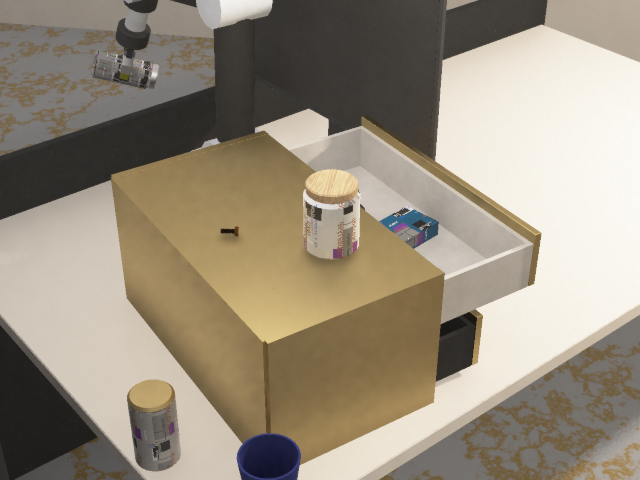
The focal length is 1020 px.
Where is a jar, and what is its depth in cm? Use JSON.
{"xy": [112, 69], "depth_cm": 230.9}
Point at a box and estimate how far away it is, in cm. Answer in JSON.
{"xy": [411, 226], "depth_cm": 168.4}
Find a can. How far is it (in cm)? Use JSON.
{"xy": [154, 425], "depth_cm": 139.3}
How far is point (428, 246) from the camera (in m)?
1.684
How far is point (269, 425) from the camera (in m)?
1.384
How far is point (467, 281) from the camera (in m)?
1.505
